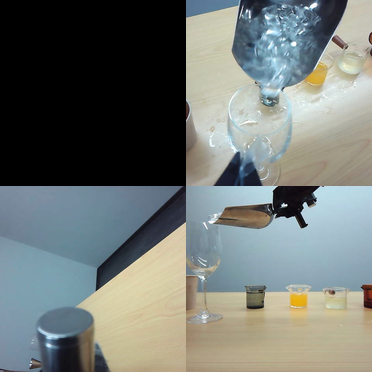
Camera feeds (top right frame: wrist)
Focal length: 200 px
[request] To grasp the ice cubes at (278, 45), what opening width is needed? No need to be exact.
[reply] Approximately 84mm
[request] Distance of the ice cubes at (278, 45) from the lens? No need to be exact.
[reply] Approximately 225mm
